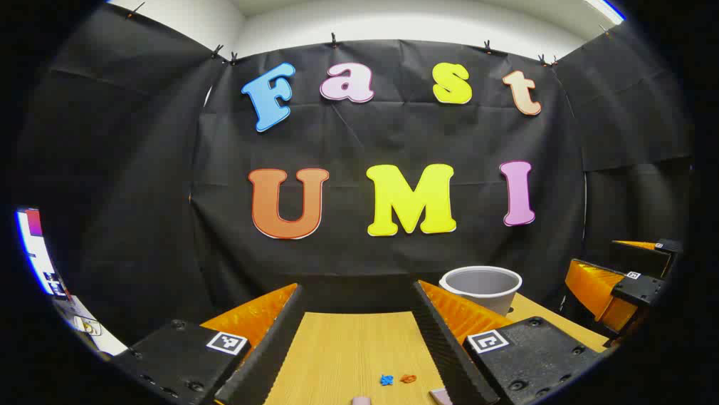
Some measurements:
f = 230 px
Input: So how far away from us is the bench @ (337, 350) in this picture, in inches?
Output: 19.2 inches.
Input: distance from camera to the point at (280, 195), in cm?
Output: 69.2 centimetres.
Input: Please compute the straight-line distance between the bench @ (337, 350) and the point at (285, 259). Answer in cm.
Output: 36.6 centimetres.
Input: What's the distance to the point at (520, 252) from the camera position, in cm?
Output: 70.1 centimetres.
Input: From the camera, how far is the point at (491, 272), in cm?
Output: 51.4 centimetres.
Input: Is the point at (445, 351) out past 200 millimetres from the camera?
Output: No.
